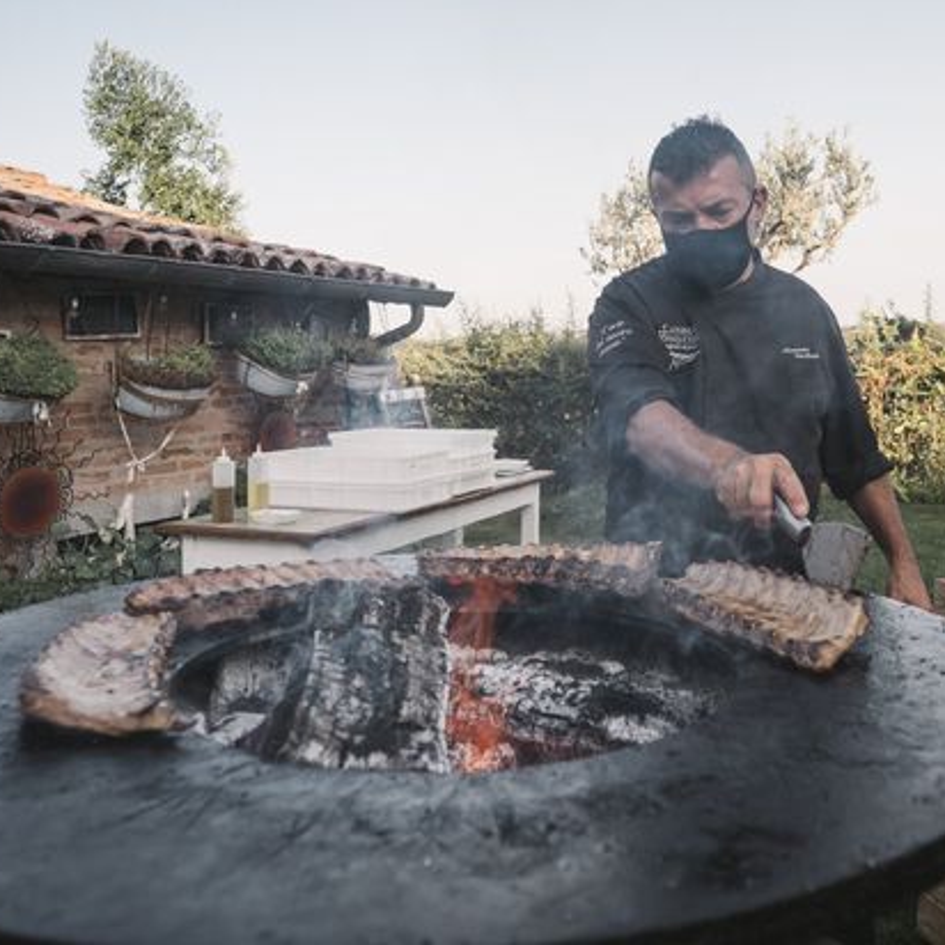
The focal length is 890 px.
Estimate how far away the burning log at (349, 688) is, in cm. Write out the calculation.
Edge pixels: (249, 741), (446, 741)
True size ≈ 31.0 cm
Apparent size = 446 − 249 = 197 px
Distance from the camera = focal length × true size ÷ apparent size = 890 × 31.0 ÷ 197 = 140.1 cm
